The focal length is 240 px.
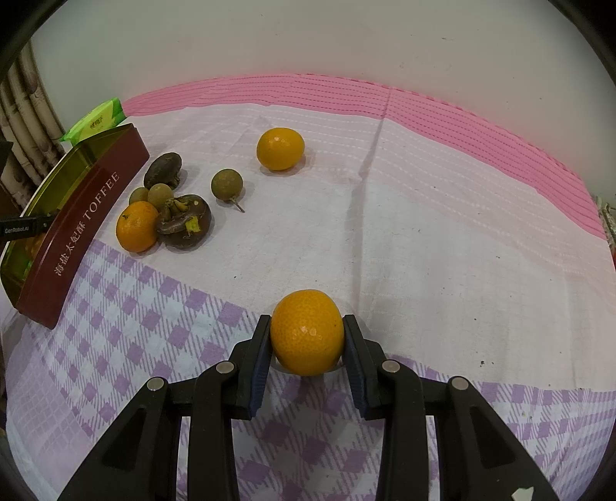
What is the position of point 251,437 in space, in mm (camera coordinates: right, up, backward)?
(-27, -90, -92)

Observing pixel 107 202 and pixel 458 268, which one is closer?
pixel 458 268

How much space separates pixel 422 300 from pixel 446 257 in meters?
0.041

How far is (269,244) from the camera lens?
0.510 feet

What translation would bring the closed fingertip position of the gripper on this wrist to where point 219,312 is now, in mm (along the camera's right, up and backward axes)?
(-51, 5, -2)

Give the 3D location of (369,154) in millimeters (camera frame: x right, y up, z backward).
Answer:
(65, 104, -211)

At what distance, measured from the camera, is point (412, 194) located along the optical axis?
17.4cm

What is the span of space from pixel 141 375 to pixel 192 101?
42.0 centimetres

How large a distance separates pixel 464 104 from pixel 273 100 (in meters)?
0.327

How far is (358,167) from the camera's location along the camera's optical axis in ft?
0.652

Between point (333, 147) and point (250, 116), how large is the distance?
0.432 feet

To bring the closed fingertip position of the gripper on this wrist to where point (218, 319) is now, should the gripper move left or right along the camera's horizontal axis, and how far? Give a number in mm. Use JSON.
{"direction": "left", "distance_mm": 51}

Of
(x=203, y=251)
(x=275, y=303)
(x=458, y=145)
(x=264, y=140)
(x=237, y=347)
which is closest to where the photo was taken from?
(x=237, y=347)

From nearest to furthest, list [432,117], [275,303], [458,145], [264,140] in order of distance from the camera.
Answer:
[275,303], [264,140], [458,145], [432,117]

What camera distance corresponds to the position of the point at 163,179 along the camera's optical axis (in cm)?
17.1

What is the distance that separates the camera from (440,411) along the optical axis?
61 mm

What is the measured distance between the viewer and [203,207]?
15.1 centimetres

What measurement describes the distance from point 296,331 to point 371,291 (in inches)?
2.21

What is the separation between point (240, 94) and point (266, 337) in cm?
37.5

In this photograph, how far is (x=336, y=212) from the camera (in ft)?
0.550

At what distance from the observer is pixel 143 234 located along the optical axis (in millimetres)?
140

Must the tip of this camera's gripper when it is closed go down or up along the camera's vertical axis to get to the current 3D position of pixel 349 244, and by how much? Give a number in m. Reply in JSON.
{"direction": "up", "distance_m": 0.046}

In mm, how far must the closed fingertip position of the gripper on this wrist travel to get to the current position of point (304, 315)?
29

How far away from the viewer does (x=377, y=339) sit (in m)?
0.118

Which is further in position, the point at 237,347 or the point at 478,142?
the point at 478,142

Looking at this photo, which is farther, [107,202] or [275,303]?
[107,202]

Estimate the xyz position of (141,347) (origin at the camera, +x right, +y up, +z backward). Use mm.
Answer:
(-105, -57, -117)
